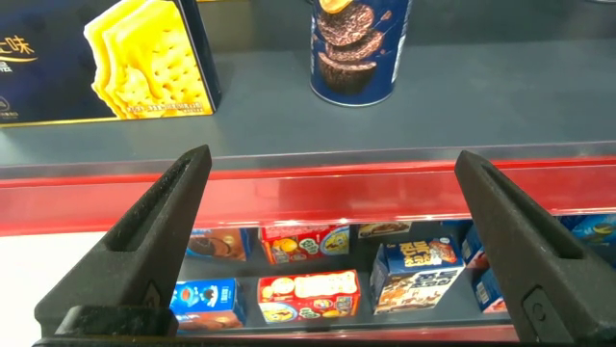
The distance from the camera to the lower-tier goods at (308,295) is 41.5 cm.
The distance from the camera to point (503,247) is 9.4 cm.
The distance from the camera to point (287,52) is 28.7 cm.
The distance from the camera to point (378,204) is 22.0 cm.
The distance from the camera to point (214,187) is 21.3 cm.
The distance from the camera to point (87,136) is 22.7 cm.
